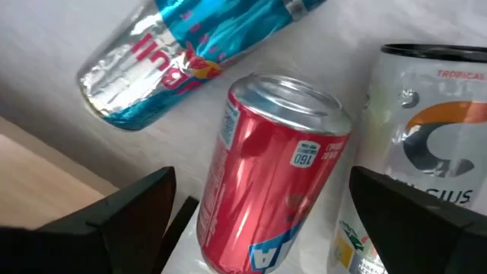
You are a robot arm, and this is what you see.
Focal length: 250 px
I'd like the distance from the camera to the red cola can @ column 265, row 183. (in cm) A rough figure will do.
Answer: 11 centimeters
